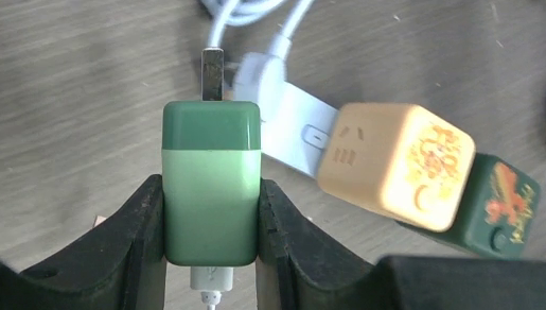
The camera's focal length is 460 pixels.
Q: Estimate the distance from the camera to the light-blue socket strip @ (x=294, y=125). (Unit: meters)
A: Approximately 0.274 m.
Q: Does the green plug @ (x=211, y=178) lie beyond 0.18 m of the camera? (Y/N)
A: N.
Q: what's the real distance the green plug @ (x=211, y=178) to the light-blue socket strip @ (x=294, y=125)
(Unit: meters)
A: Approximately 0.159 m.
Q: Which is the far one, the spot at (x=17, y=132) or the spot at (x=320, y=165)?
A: The spot at (x=320, y=165).
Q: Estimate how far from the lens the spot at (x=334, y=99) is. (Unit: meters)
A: Approximately 0.321 m.
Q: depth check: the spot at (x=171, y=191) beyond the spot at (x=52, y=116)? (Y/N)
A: N.
